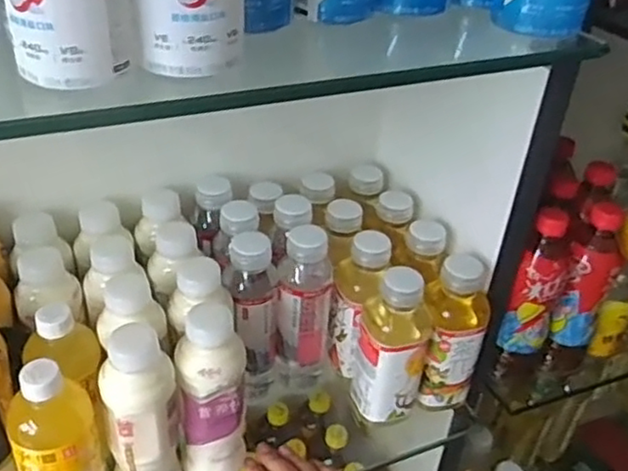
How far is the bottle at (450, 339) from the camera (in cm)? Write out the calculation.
Edge pixels: (460, 253), (451, 406)
Physical span ≈ 16.0 cm
Apparent span = √((460 − 451)² + (406 − 253)²) = 153 px
Focal length ≈ 640 px
Distance = focal length × physical span ÷ apparent span = 640 × 16.0 ÷ 153 = 66.9 cm
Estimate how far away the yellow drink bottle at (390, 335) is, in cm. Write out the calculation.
Edge pixels: (407, 267), (376, 423)
Physical span ≈ 16.1 cm
Apparent span = √((407 − 376)² + (423 − 267)²) = 159 px
Distance = focal length × physical span ÷ apparent span = 640 × 16.1 ÷ 159 = 64.8 cm
